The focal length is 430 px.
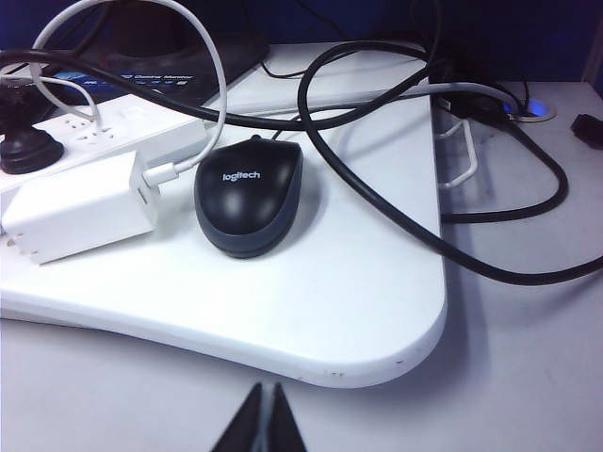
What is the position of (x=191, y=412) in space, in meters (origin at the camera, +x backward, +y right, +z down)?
(-0.218, -0.058, 0.096)

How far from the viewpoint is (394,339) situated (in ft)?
0.591

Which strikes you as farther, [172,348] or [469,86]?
[469,86]

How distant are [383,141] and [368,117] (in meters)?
0.045

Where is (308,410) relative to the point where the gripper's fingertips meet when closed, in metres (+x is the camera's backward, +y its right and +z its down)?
(-0.122, 0.010, 0.057)

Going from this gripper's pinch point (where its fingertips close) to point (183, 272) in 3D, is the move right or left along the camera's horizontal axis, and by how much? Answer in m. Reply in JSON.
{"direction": "left", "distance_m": 0.055}

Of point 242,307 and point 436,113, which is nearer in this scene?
point 242,307

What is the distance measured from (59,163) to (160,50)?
0.277 metres

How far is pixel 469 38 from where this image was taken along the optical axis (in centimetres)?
52.6

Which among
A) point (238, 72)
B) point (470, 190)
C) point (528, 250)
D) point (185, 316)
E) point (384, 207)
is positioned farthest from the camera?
point (238, 72)

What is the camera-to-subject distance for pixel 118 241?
0.812 ft

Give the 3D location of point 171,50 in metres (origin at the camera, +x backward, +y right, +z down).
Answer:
(-0.500, -0.157, -0.203)

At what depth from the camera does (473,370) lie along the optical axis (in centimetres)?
23.2

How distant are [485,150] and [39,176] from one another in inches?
14.81

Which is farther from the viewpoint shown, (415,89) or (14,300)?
(415,89)

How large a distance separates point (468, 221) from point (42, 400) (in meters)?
0.301

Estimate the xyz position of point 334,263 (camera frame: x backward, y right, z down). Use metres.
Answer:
(-0.219, 0.014, 0.020)

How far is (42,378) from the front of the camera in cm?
23.9

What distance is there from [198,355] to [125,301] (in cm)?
5.7

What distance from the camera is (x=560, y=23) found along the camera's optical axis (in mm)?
502

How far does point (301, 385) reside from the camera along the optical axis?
0.751ft

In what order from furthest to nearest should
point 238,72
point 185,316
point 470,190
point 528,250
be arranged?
1. point 238,72
2. point 470,190
3. point 528,250
4. point 185,316

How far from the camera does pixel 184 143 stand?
0.311 meters

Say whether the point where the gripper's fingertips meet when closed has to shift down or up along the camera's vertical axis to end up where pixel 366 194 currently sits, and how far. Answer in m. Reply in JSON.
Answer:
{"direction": "up", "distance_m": 0.053}

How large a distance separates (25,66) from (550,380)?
64.9 centimetres

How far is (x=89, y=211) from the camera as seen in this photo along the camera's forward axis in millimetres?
218

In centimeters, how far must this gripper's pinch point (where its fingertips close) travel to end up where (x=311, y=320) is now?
9.6
